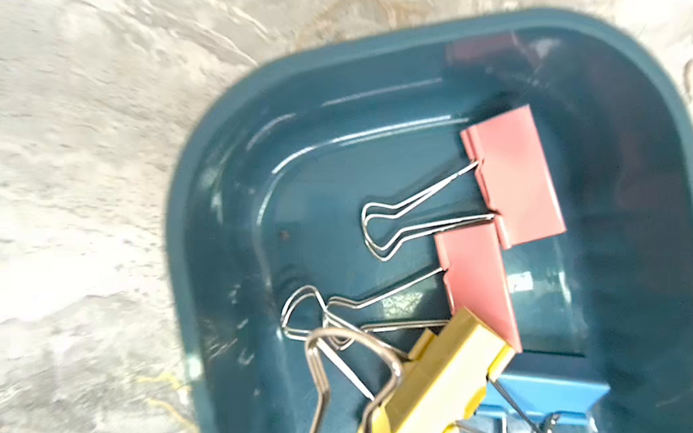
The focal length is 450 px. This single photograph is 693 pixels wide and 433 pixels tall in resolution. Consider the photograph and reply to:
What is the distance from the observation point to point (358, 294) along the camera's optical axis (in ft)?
0.625

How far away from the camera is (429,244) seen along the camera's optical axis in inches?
7.55

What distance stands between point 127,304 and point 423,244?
0.405 ft

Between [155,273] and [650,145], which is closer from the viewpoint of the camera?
[650,145]

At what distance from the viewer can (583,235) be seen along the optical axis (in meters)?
0.186

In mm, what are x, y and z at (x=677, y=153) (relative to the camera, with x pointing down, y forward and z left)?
(-18, 135, -102)

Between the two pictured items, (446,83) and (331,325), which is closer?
(446,83)

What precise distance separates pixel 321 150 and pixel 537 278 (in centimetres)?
10.7

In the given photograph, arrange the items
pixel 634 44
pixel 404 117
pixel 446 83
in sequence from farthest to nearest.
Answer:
pixel 404 117 → pixel 446 83 → pixel 634 44

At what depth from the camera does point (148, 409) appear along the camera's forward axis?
0.628 ft

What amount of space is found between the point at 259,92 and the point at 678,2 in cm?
19.9

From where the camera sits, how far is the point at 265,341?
0.604 feet

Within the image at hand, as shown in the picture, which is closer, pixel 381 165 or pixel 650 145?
pixel 650 145

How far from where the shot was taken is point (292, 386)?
0.620 feet

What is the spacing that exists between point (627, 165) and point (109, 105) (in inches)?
7.77

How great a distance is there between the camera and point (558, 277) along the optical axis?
19.5 centimetres

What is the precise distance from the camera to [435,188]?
0.626ft

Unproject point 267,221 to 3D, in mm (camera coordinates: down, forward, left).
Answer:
(2, 186, 32)

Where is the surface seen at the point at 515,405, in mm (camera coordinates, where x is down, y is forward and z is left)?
(74, 187, -70)

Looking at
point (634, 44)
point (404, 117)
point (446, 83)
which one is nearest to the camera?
point (634, 44)

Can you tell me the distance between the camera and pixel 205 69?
188 millimetres

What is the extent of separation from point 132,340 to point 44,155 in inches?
3.05

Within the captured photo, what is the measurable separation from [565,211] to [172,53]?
0.173 m
